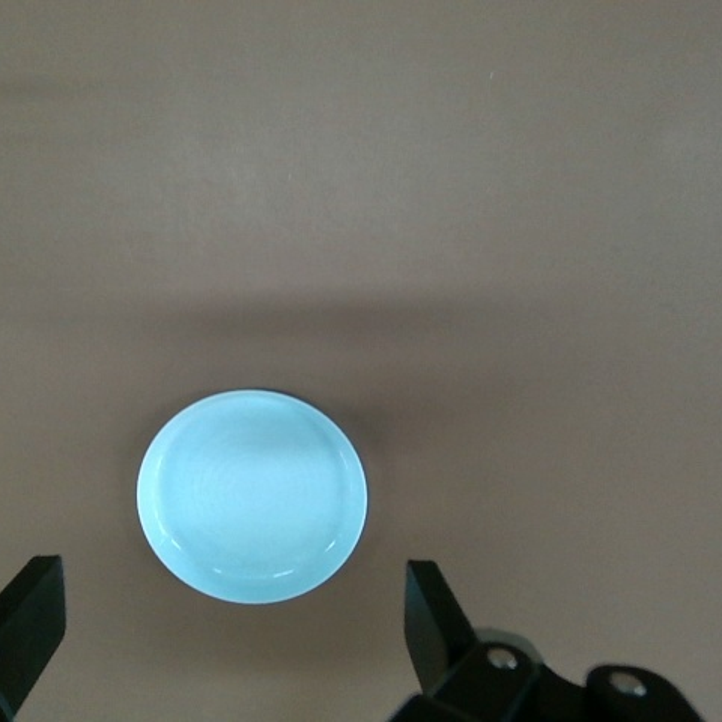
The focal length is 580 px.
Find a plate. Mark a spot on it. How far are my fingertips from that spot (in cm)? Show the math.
Where the fingertips would meet: pixel (240, 575), depth ≈ 16.4 cm
Plate: pixel (253, 497), depth ≈ 47.6 cm
Forward = object depth - fingertip depth = 47.6 - 16.4 = 31.2 cm
Right of the fingertips ≈ -1.0 cm
Down from the fingertips ≈ 5.0 cm
Distance = √(forward² + right² + down²) = √(31.2² + (-1.0)² + 5.0²) = 31.6 cm
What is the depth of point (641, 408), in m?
0.456
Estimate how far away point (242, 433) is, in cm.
46.6
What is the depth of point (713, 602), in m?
0.485
